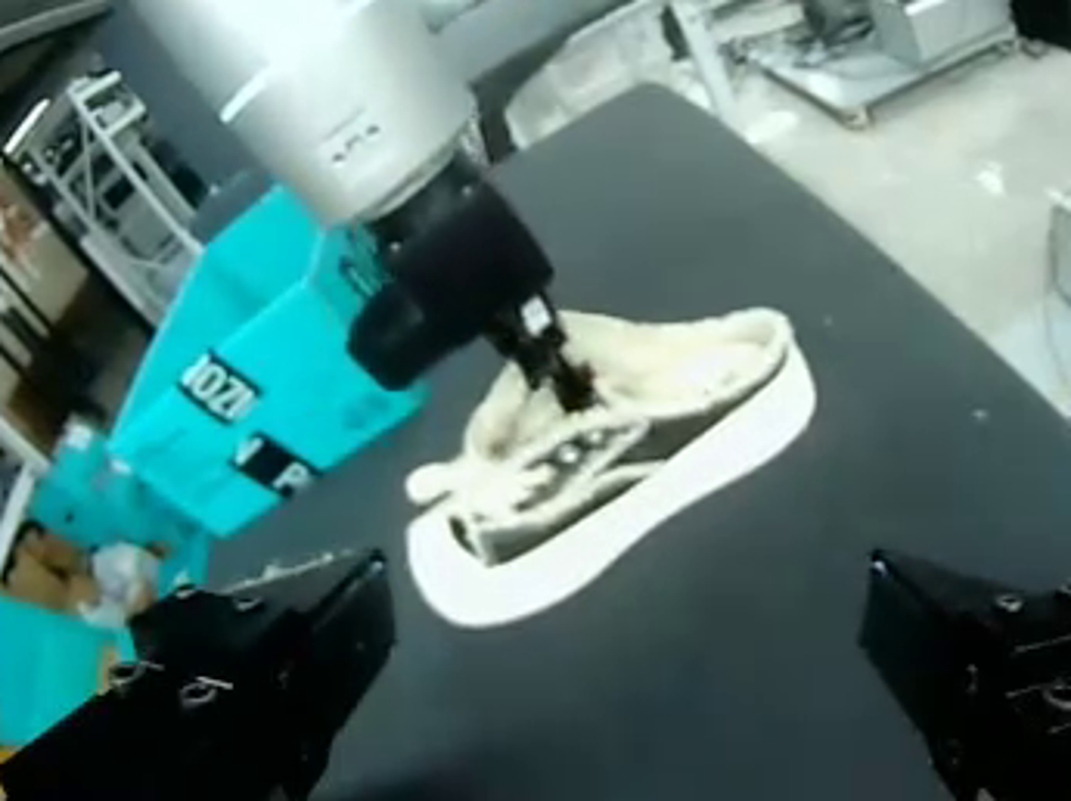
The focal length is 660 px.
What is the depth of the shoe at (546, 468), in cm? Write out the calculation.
Actual span ≈ 26.0 cm
Edge pixels: (411, 562), (774, 312)
Apparent span = √((774 − 411)² + (562 − 312)²) = 441 px
Distance from the camera = focal length × actual span ÷ apparent span = 660 × 26.0 ÷ 441 = 38.9 cm
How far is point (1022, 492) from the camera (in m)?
0.28
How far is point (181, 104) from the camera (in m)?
1.46
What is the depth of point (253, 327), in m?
0.45
